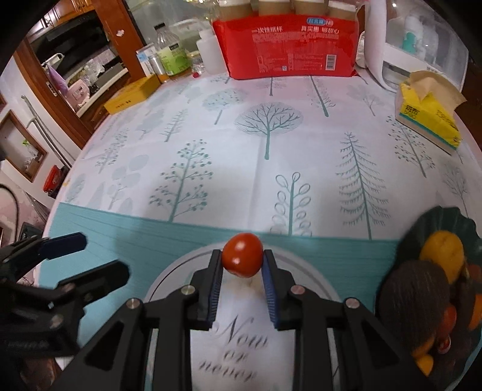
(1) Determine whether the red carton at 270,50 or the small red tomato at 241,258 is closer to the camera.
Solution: the small red tomato
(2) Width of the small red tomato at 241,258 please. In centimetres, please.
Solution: 2.5 centimetres
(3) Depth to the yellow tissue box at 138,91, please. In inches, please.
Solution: 14.7 inches
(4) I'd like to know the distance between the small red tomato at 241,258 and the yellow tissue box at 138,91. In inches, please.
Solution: 20.5 inches
